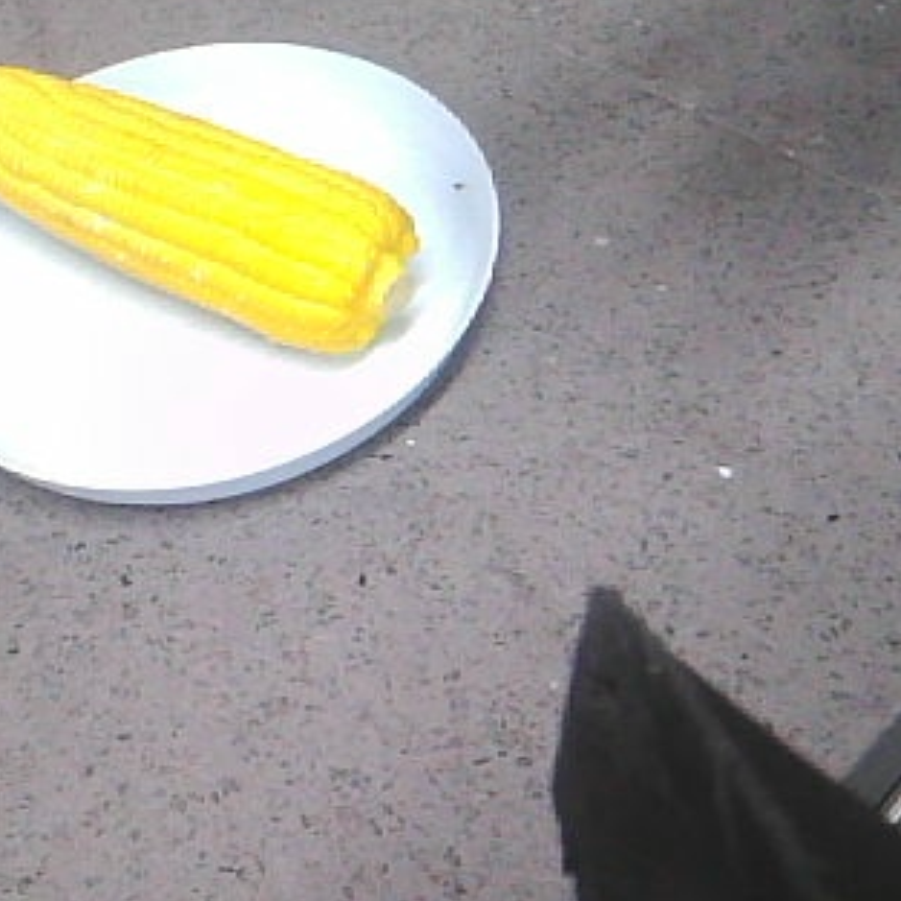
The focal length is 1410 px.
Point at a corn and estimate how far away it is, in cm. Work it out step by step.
Location: (263, 237)
Opposite edges: (118, 269), (177, 112)
Size in pixels = √((177 - 118)² + (269 - 112)²) = 168 px
Real size ≈ 4.8 cm
Depth = focal length × real size / size in pixels = 1410 × 4.8 / 168 = 40.3 cm
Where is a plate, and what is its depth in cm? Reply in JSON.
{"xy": [102, 390], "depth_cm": 40.2}
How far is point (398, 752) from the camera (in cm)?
32.3
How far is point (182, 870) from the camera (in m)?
0.314
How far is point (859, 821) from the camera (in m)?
0.085
